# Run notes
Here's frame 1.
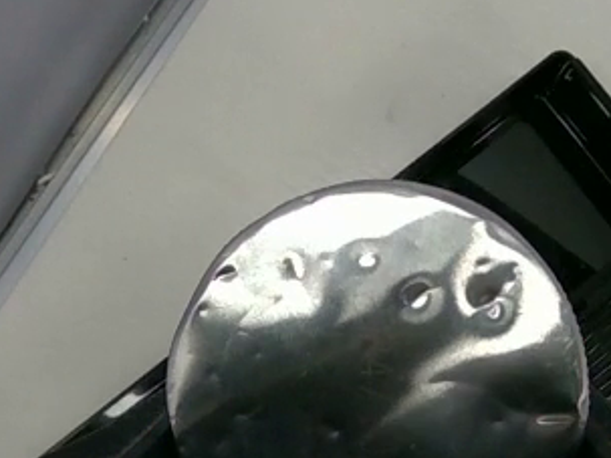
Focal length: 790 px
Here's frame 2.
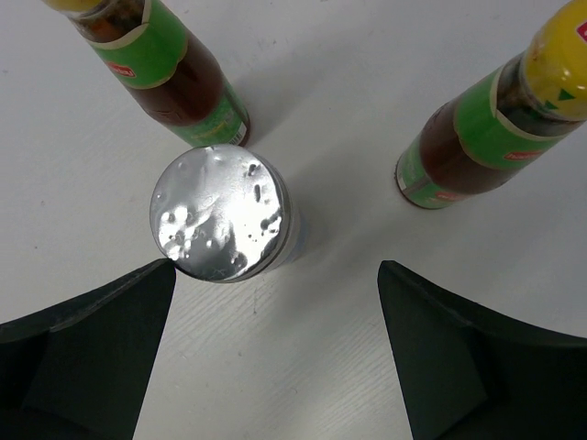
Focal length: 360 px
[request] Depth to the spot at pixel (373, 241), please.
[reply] approximately 28.0 cm
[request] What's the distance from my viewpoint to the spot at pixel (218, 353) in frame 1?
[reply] approximately 10.3 cm
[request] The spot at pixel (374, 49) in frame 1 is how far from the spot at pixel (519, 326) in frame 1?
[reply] approximately 28.4 cm
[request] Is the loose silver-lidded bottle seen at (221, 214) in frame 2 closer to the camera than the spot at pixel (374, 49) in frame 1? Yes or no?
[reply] yes
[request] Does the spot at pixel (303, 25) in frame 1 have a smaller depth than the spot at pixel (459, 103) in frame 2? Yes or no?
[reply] no
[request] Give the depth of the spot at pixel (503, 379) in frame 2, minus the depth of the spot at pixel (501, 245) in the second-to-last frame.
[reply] -3.8 cm
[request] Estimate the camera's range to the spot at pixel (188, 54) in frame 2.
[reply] approximately 17.6 cm
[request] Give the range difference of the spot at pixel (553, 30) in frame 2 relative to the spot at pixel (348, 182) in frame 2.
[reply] approximately -18.7 cm
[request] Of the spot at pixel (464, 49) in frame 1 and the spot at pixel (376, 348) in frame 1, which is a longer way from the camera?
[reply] the spot at pixel (464, 49) in frame 1
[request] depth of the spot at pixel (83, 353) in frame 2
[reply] approximately 8.6 cm
